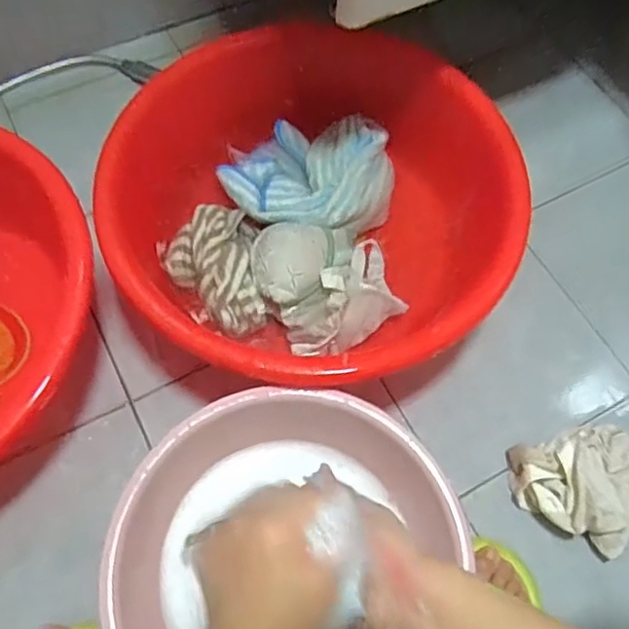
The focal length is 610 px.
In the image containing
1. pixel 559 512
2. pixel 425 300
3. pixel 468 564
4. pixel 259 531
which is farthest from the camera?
pixel 425 300

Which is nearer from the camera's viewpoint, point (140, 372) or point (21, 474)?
point (21, 474)

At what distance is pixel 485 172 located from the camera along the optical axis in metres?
0.77

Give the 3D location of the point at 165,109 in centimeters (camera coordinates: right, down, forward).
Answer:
(-19.2, -26.3, 77.7)

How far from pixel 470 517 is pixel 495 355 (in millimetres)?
215

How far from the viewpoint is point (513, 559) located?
0.70m

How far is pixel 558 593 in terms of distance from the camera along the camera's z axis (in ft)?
2.25

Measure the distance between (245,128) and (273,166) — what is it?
2.98 inches

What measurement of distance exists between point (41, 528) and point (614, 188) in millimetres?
945

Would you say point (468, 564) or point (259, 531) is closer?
point (259, 531)

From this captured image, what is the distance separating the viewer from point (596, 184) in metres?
0.96

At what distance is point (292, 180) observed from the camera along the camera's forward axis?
84.0cm

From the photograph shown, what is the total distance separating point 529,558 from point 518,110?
0.70 meters

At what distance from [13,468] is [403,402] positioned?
0.48 metres

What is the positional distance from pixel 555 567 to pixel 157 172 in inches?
26.76

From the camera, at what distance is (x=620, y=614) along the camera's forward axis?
67.3 centimetres

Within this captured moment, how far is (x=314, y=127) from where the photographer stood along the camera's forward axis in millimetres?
917

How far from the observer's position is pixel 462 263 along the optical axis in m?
0.76

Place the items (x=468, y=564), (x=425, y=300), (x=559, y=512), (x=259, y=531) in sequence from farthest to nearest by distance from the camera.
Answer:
(x=425, y=300) > (x=559, y=512) > (x=468, y=564) > (x=259, y=531)

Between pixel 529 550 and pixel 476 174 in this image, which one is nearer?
pixel 529 550

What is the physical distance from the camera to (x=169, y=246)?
2.589ft

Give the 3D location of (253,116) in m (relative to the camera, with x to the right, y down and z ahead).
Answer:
(-0.088, -0.288, 0.880)

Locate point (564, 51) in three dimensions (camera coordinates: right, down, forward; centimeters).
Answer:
(40.8, -43.1, 99.2)
